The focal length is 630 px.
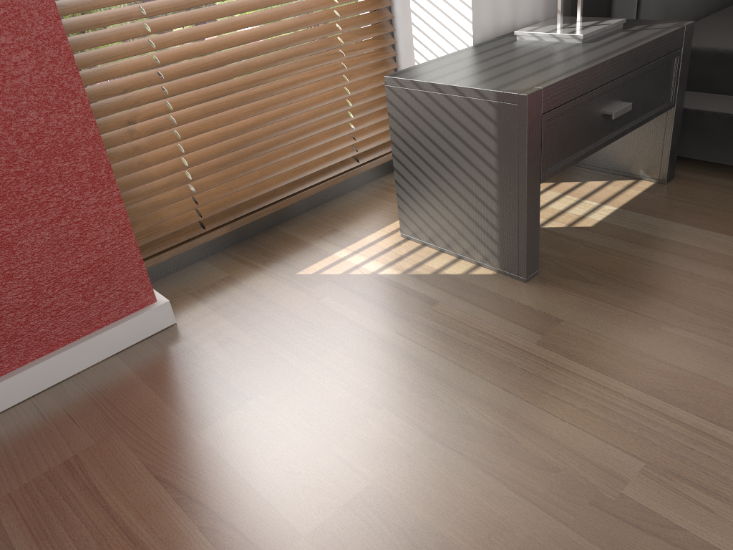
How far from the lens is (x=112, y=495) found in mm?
1030

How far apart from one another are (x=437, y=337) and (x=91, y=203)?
742mm

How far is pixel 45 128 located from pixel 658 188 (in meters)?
1.52

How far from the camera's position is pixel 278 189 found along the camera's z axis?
179 centimetres

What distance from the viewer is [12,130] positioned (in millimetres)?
1131

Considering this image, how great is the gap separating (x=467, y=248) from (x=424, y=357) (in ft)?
1.26

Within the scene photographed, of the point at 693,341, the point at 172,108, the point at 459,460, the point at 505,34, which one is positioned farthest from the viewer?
the point at 505,34

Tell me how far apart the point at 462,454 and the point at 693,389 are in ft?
1.37

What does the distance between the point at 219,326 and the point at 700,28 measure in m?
1.75

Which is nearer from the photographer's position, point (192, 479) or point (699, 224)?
point (192, 479)

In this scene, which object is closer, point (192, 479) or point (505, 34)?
point (192, 479)

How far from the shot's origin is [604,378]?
113cm

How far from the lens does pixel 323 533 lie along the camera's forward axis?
92 cm

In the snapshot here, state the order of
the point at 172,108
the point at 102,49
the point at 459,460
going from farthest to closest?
the point at 172,108
the point at 102,49
the point at 459,460

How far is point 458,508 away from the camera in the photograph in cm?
93

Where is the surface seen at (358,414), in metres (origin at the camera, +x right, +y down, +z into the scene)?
(-0.01, 0.25, 1.12)

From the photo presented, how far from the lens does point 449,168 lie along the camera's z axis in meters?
1.45

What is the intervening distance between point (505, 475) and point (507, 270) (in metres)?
0.59

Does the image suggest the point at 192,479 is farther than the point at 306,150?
No

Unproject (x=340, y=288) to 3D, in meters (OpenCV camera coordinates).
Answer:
(-0.06, 0.03, 1.50)

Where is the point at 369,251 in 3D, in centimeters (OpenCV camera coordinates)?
(1, -6, 165)

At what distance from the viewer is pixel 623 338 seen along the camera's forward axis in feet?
3.99

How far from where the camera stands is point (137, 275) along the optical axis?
1378 millimetres
